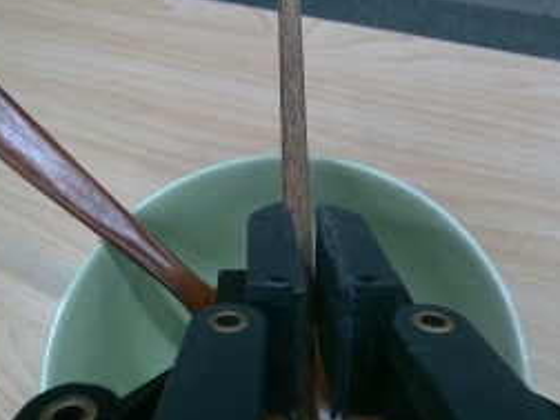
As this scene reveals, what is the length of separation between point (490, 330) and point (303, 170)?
0.210ft

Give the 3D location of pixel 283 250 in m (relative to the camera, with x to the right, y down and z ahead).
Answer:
(0.001, 0.007, 0.085)

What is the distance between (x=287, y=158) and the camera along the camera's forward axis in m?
0.12

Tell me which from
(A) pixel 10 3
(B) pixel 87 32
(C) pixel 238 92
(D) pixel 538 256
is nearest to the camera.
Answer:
(D) pixel 538 256

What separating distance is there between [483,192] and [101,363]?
17.6cm

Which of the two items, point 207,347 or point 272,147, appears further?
point 272,147

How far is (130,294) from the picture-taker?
15.3 centimetres

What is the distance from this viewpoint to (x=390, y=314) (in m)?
0.07

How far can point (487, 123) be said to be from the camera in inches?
9.70

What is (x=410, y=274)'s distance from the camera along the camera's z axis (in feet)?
0.51

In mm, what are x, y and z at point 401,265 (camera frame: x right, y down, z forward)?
(38, 18, 155)

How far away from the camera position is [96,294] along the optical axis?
0.14m

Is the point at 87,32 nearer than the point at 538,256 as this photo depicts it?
No

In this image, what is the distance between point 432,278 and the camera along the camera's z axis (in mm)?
147

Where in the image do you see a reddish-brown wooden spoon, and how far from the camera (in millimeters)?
[30, 152], 135 millimeters

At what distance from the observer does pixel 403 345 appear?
6.6 cm

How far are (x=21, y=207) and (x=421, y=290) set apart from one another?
19.7cm

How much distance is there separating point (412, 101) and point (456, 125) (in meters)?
0.03
